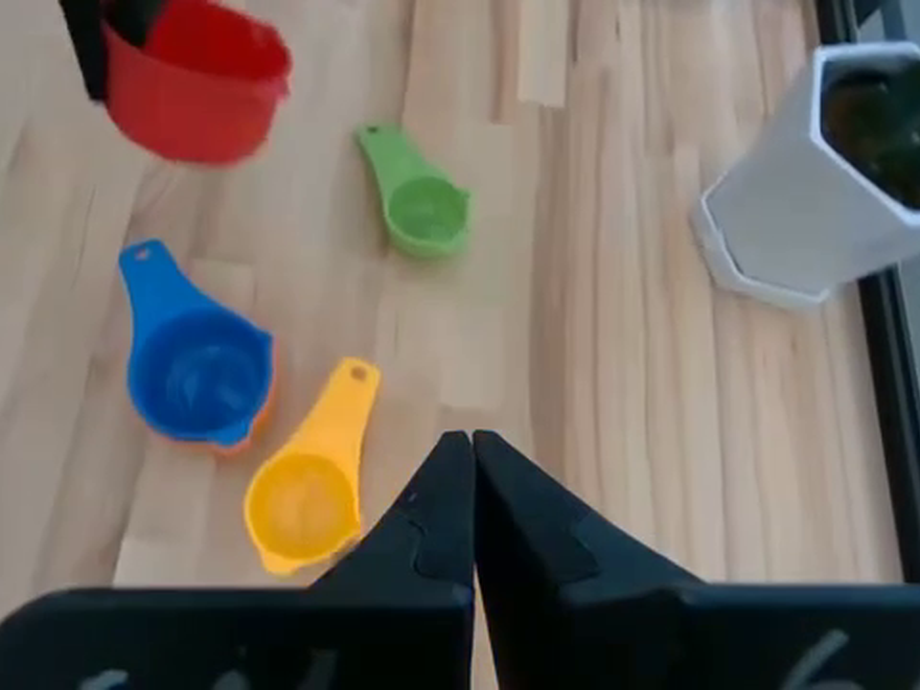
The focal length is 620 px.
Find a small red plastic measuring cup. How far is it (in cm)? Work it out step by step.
Location: (198, 87)
Endpoints: (108, 82), (286, 82)
Size in pixels = 286 - 108 = 178 px
Physical size: about 6.8 cm
Depth = focal length * physical size / size in pixels = 620 * 6.8 / 178 = 23.7 cm
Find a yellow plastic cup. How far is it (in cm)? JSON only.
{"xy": [299, 501], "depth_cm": 37.8}
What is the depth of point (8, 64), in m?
0.470
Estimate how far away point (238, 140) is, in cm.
25.6
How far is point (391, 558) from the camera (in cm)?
6.2
